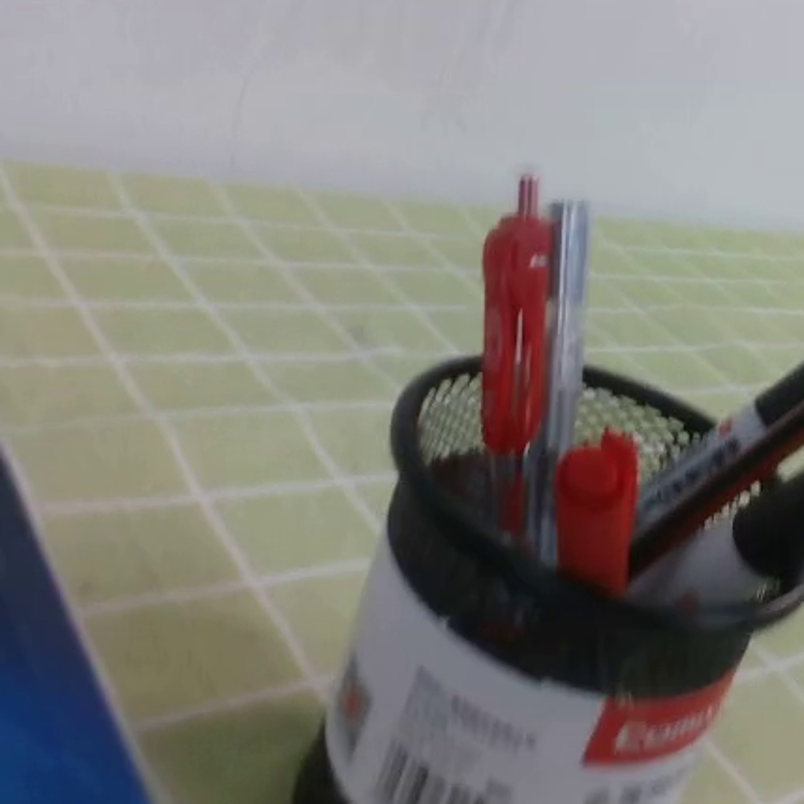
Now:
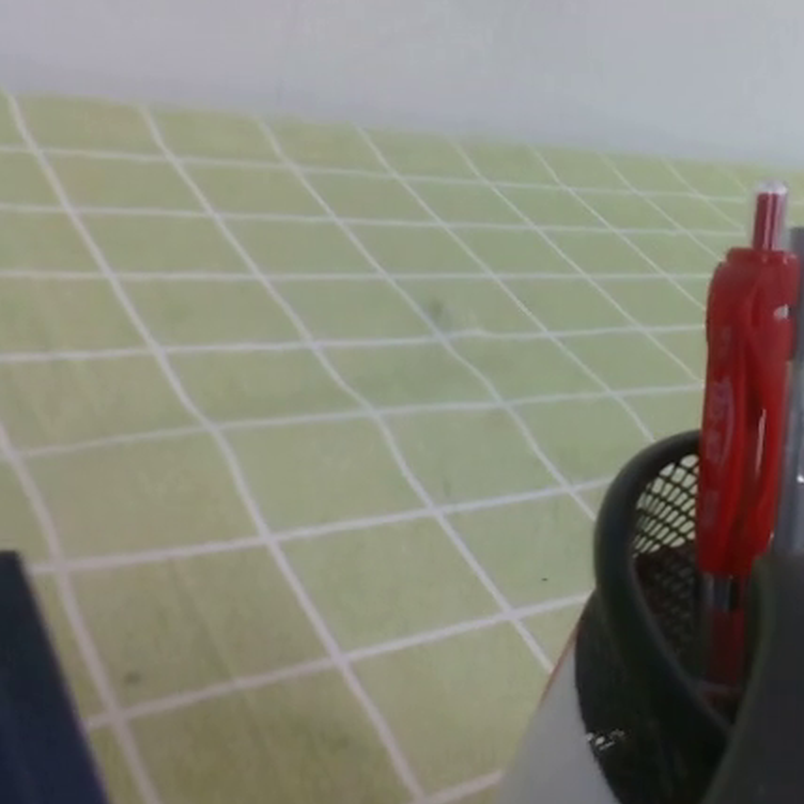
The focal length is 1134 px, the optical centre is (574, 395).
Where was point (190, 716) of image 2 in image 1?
[130, 612]
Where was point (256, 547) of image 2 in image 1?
[190, 502]
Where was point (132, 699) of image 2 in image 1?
[87, 602]
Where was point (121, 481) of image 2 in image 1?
[81, 452]
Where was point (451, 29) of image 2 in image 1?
[382, 104]
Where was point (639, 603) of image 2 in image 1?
[416, 446]
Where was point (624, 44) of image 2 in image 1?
[539, 115]
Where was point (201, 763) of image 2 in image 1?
[137, 643]
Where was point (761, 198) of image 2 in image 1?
[524, 186]
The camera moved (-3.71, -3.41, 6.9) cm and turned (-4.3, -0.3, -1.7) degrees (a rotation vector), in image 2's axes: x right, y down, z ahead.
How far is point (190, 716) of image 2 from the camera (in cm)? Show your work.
Match in image 1: (130, 612)
Lens distortion: small
Without the rotation = (130, 612) rotated by (4.3, 0.3, 1.7) degrees = (137, 512)
Shift in y = 512 − 716 = -204 px
Pixels from centre = 512 − 395 = 117 px
Depth = (focal length × move down − pixels from centre × move ahead) / shift = (1134 × (-3.41) − 117 × 6.9) / (-204) = (-3866.94 − 807.3) / (-204) = -4674.24 / (-204) = 22.9 cm
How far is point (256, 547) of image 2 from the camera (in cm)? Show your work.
Match in image 1: (190, 502)
Lens distortion: small
Without the rotation = (190, 502) rotated by (4.3, 0.3, 1.7) degrees = (196, 405)
Shift in y = 405 − 547 = -142 px
Pixels from centre = 405 − 395 = 10 px
Depth = (focal length × move down − pixels from centre × move ahead) / shift = (1134 × (-3.41) − 10 × 6.9) / (-142) = (-3866.94 − 69) / (-142) = -3935.94 / (-142) = 27.7 cm
